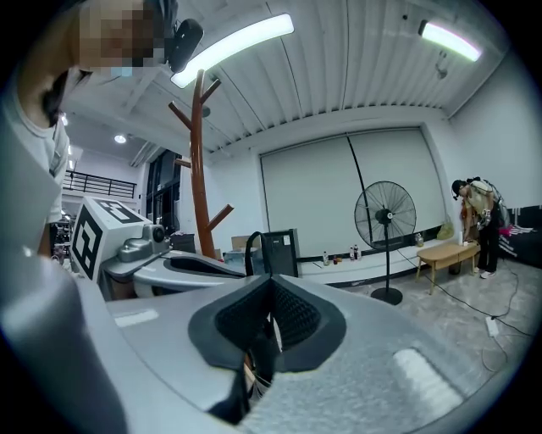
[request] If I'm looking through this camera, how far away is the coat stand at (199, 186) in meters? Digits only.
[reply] 0.28
